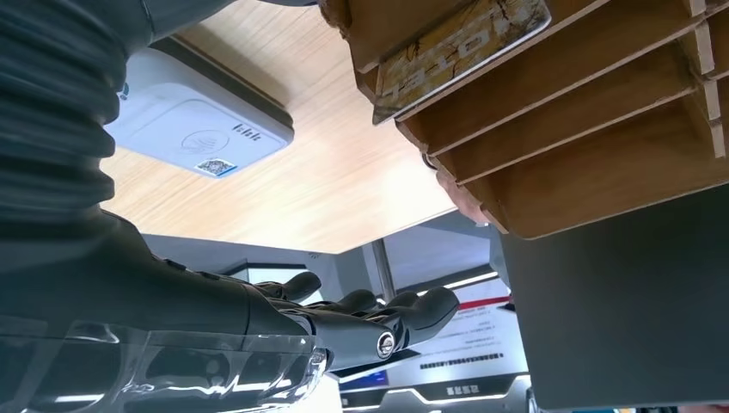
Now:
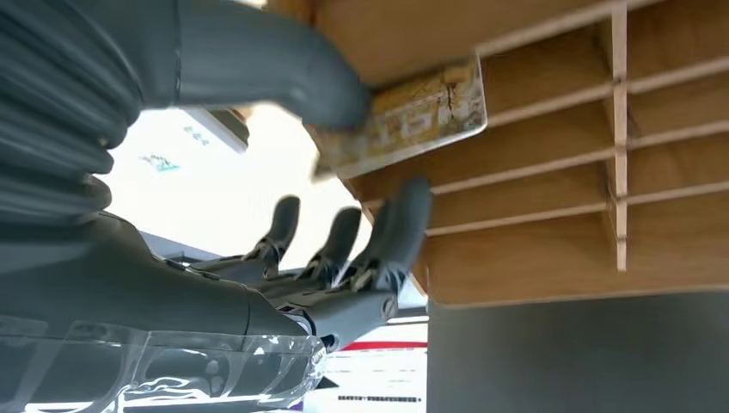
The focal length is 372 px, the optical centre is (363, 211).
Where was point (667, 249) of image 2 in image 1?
out of view
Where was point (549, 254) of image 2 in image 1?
[631, 162]
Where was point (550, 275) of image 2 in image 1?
[636, 183]
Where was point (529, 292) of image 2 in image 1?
[617, 205]
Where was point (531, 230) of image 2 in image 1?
[605, 143]
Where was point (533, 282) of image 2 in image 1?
[619, 195]
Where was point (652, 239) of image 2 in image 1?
out of view
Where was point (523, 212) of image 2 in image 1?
[598, 121]
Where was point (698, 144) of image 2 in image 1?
out of view
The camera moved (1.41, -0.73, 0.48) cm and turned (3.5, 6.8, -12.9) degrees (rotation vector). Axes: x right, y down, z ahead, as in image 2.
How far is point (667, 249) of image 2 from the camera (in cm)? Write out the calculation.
Same point in image 1: out of view, so can't triangulate
Estimated depth ≈ 16.6 cm
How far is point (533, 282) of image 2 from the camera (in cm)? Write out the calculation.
Same point in image 1: (619, 195)
Lens distortion: small
Without the rotation = (619, 195) rotated by (-3.5, -6.8, 12.9) degrees = (555, 267)
Shift in x = 555 - 533 = 22 px
Pixels from centre = 555 - 363 = 192 px
Depth = (focal length × move right - pixels from centre × move ahead) / shift = (372 × 1.41 - 192 × 0.48) / 22 = (524.52 - 92.16) / 22 = 432.36 / 22 = 19.7 cm
